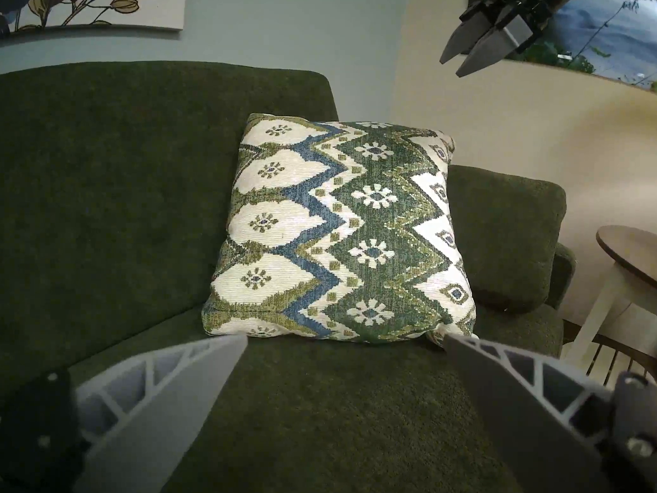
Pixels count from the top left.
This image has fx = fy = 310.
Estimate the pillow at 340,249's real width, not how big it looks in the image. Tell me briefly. In reality, the pillow at 340,249 is 13.2 inches wide.
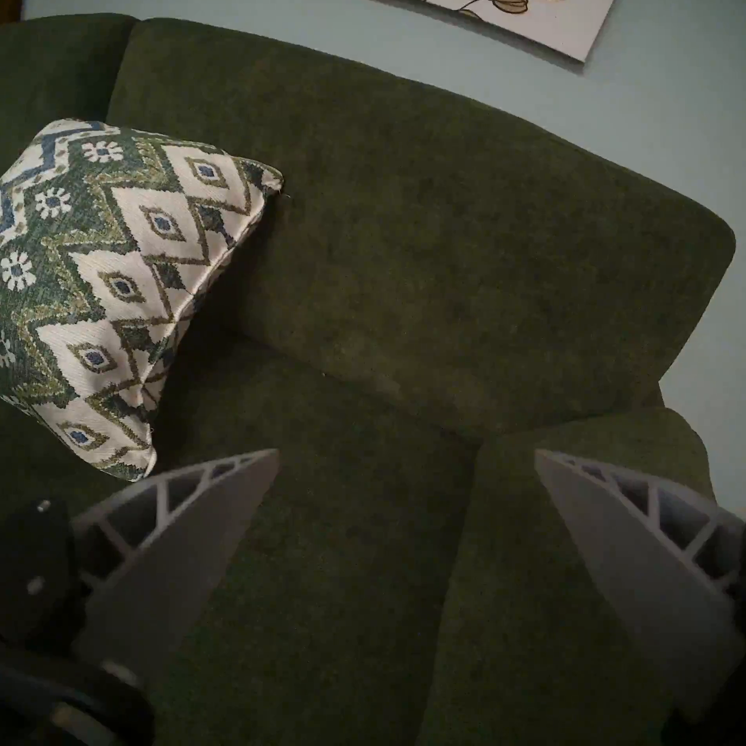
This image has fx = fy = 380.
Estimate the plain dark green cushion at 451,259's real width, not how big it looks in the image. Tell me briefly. In reality, the plain dark green cushion at 451,259 is 17.1 inches wide.
